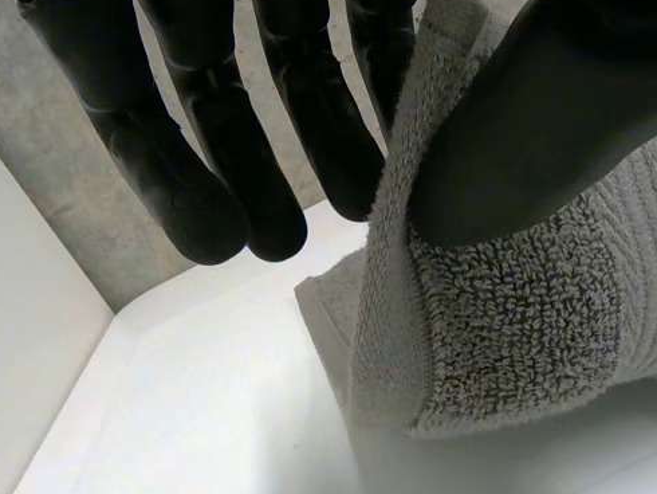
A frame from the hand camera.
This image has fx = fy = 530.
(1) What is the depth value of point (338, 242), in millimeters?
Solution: approx. 504 mm
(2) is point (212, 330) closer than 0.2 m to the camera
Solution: no
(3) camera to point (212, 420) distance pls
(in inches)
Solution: approx. 12.9 in
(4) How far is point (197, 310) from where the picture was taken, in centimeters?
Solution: approx. 52.7 cm
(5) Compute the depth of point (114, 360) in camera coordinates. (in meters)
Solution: approx. 0.519 m
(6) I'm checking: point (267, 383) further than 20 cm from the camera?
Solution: yes
